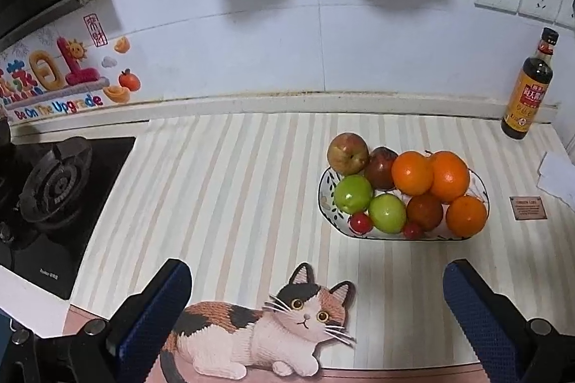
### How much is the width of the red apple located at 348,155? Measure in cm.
6.2 centimetres

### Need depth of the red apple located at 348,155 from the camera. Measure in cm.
45.1 centimetres

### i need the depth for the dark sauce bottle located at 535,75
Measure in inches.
17.2 inches

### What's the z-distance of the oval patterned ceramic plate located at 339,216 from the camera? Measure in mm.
463 millimetres

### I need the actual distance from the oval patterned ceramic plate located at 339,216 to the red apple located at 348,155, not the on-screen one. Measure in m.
0.094 metres

